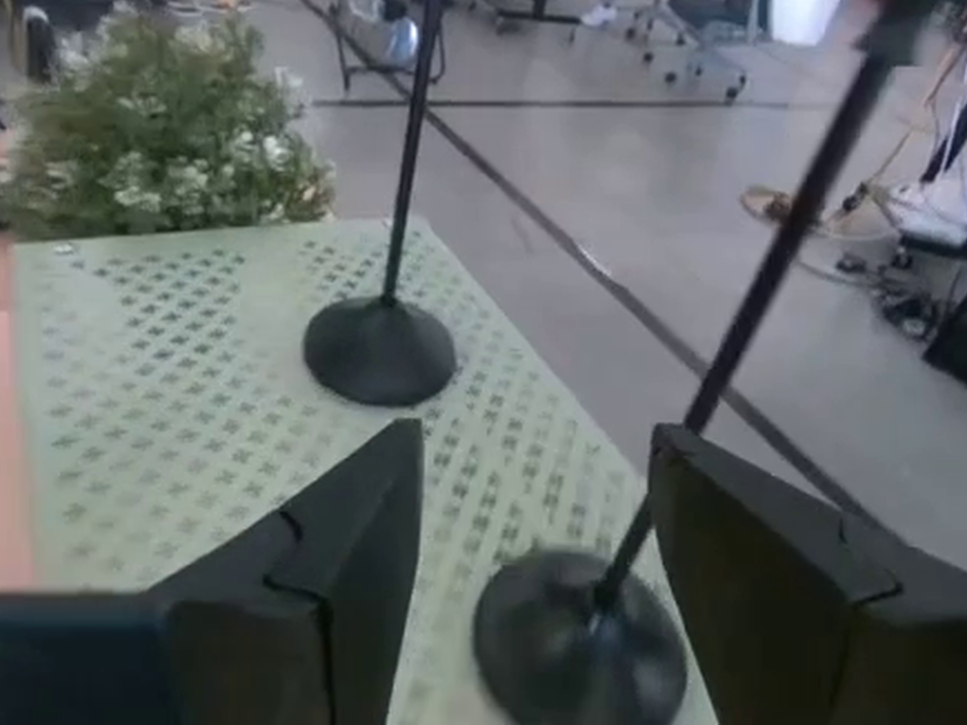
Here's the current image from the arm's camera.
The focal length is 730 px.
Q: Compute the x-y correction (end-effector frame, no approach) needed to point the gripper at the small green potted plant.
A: 178 mm to the left and 12 mm up
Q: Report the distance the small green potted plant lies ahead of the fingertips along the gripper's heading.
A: about 296 mm
